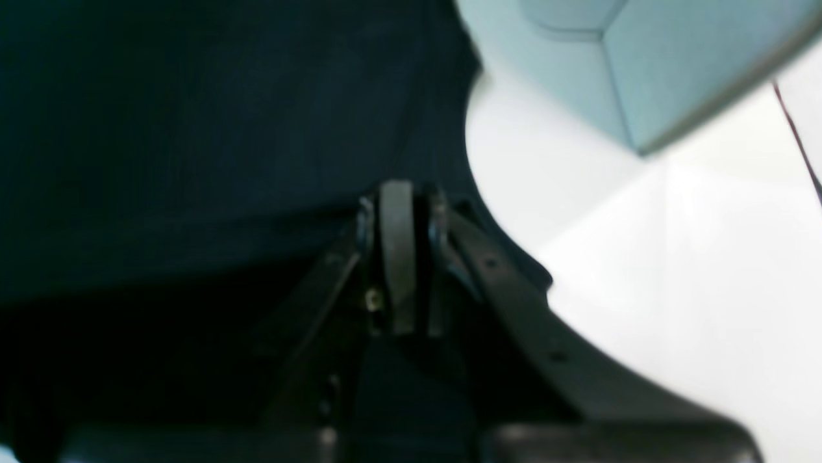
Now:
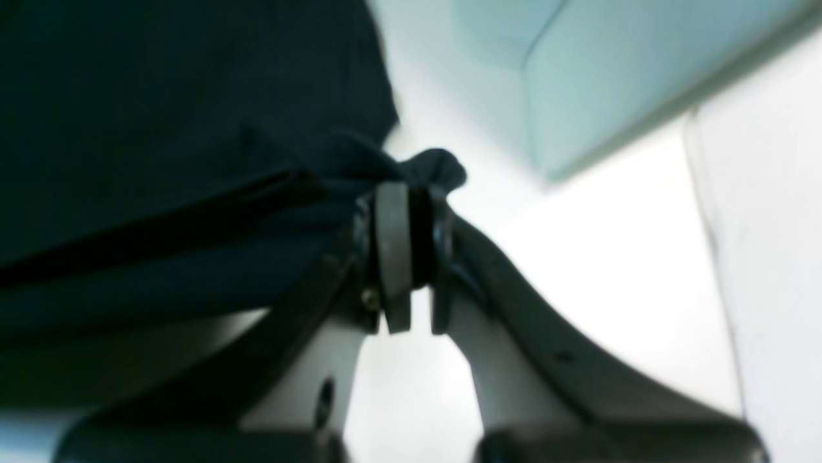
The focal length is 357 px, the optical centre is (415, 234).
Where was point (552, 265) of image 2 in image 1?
[656, 240]
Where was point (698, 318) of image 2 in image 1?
out of view
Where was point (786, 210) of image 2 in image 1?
out of view
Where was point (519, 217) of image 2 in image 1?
[613, 193]
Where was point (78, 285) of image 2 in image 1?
[213, 277]
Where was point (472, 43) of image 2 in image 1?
[542, 29]
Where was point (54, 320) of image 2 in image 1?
[194, 310]
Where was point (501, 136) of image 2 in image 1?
[584, 115]
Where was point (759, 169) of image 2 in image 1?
out of view
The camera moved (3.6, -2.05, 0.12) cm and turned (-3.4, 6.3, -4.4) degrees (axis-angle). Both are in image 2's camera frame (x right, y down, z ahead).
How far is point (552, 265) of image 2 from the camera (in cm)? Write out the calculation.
Match in image 1: (656, 240)
Lens distortion: small
Corrected for the turn = (656, 240) rotated by (3.4, -6.3, 4.4) degrees = (602, 235)
Shift in x = 602 - 552 = 50 px
Pixels from centre = 602 - 415 = 187 px
Depth = (focal length * move right - pixels from centre * move ahead) / shift = (357 * 3.6 - 187 * 0.12) / 50 = (1285.2 - 22.44) / 50 = 1262.76 / 50 = 25.3 cm
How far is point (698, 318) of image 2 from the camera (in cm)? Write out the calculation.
Match in image 1: out of view, so can't triangulate
Estimated depth ≈ 27.4 cm
